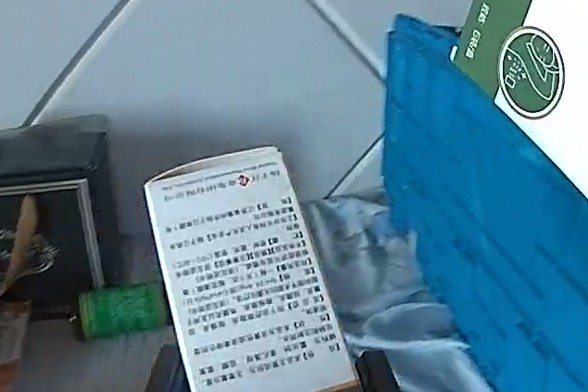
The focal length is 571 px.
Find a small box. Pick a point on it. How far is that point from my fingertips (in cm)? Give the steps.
Where the fingertips would meet: pixel (266, 368), depth ≈ 13.1 cm
Small box: pixel (257, 307), depth ≈ 10.1 cm
Ahead = object depth - fingertip depth = 10.1 - 13.1 = -3.0 cm
Right of the fingertips ≈ -0.2 cm
Down from the fingertips ≈ -1.9 cm
Straight-line distance = √(ahead² + right² + down²) = √((-3.0)² + (-0.2)² + (-1.9)²) = 3.6 cm
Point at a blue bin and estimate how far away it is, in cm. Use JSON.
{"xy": [567, 335], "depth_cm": 30.4}
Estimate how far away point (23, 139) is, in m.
0.601
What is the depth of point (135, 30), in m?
0.648
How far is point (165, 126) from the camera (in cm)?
71.5
